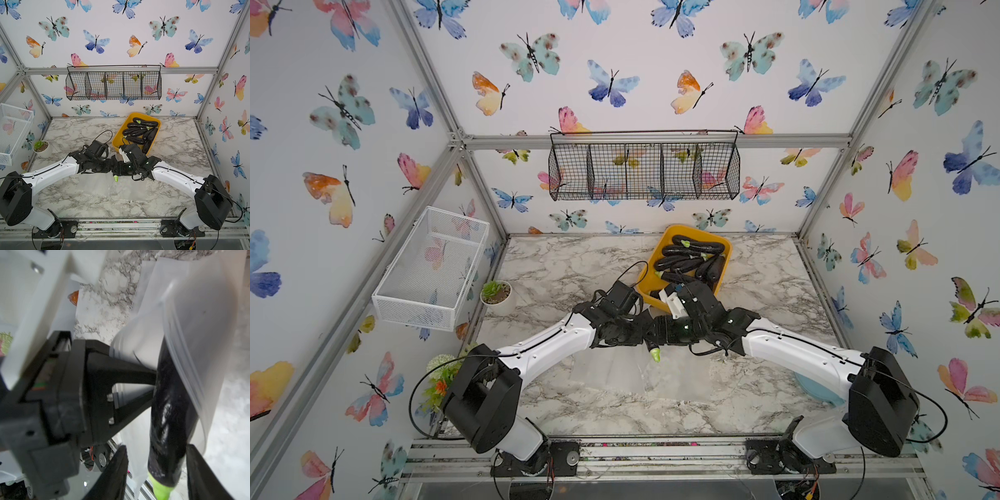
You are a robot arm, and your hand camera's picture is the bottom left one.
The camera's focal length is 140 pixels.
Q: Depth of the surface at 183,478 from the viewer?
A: 8.3 inches
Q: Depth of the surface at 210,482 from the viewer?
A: 2.3 inches
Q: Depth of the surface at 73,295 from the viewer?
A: 22.1 inches
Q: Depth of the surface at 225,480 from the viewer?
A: 6.5 inches
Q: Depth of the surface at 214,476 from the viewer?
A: 2.4 inches
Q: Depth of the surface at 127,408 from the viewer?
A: 4.5 inches
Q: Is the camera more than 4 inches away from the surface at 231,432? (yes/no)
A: yes
